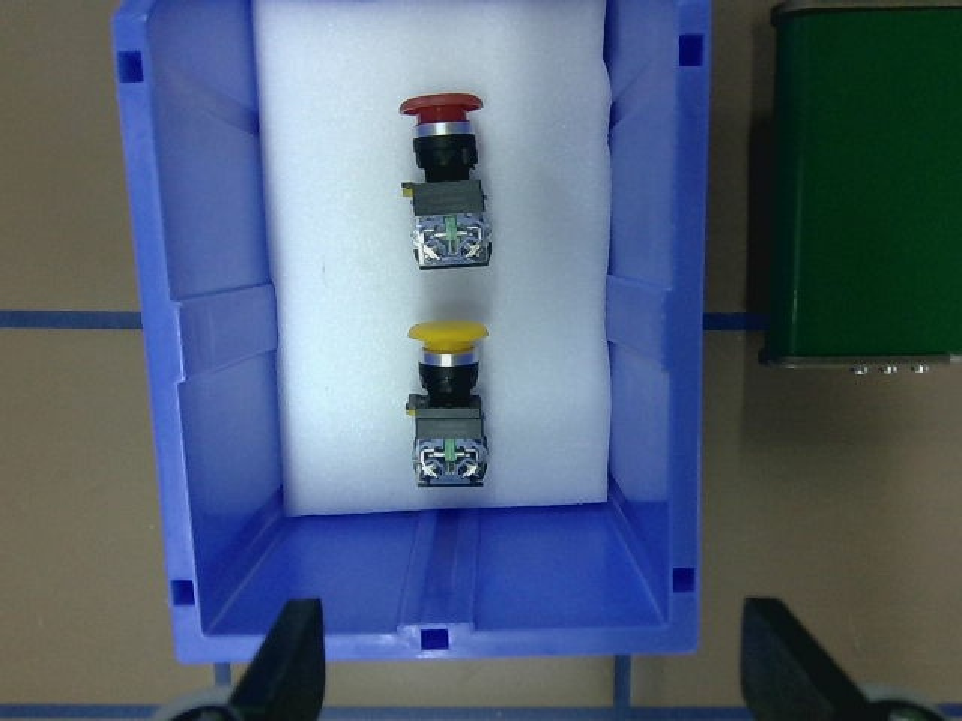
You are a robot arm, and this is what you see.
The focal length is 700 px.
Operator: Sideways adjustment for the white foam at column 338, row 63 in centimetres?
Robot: 8.5 centimetres to the left.
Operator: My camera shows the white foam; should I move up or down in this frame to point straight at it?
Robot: Up.
